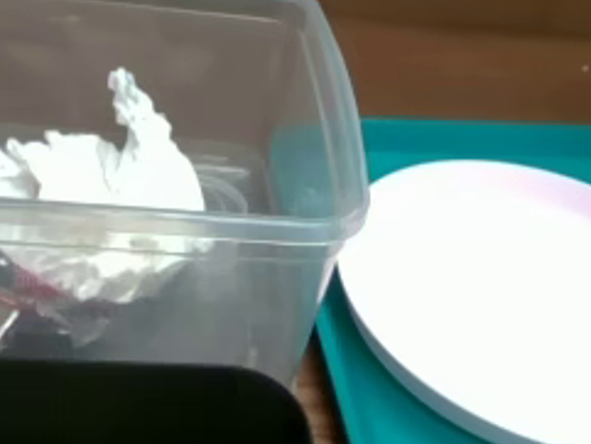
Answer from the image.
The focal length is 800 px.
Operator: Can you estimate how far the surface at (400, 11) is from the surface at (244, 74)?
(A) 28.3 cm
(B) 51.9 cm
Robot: A
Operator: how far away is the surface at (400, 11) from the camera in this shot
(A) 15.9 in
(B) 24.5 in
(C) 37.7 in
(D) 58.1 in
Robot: B
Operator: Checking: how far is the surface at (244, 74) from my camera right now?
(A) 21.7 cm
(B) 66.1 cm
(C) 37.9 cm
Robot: C
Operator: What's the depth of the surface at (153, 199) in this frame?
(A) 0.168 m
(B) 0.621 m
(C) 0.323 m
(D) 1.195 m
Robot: C
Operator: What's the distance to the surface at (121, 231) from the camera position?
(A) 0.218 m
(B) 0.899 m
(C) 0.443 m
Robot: A
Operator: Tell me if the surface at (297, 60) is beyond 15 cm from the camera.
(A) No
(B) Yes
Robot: B
